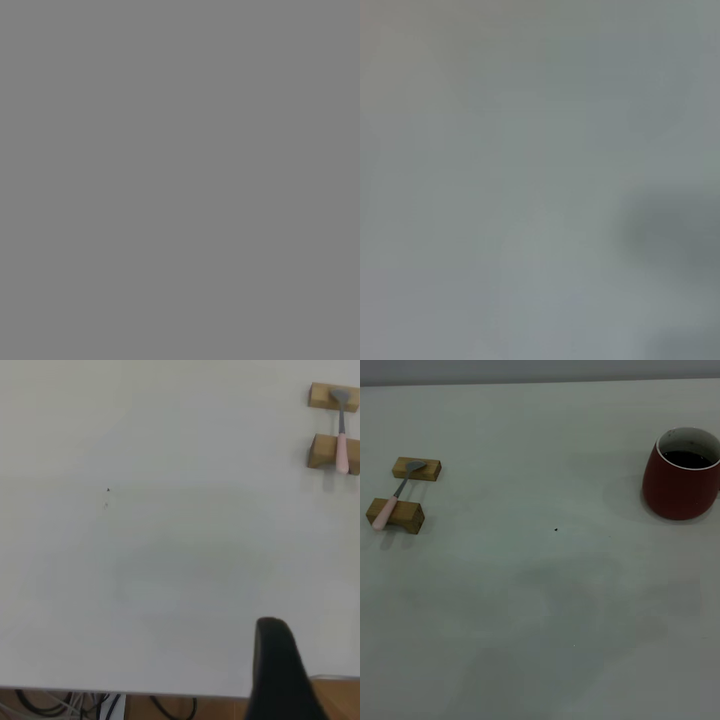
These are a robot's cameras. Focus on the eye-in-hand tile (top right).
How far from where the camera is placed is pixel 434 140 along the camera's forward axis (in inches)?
15.59

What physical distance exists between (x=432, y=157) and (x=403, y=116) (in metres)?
0.017

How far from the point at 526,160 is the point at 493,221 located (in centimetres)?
2.4

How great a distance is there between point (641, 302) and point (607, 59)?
0.087 m

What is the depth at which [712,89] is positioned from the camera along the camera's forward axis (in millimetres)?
396

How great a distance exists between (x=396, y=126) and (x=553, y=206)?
0.060 meters

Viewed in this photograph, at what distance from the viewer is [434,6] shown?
401 millimetres

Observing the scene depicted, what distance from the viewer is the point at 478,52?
39.9cm

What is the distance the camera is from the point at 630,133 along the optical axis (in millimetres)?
395

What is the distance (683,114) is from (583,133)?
1.43 inches

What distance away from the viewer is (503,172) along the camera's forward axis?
0.394 metres

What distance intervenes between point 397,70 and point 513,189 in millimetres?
57

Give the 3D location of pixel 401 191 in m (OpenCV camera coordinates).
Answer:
(-0.047, 0.004, 0.394)

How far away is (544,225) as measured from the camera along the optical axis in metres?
0.392

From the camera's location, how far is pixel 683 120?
39.5 centimetres

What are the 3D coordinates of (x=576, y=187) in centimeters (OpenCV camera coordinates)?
(1.2, 0.3, 39.3)

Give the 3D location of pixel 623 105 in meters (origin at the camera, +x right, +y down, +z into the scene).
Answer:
(0.029, -0.026, 0.396)

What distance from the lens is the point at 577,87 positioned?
15.63 inches
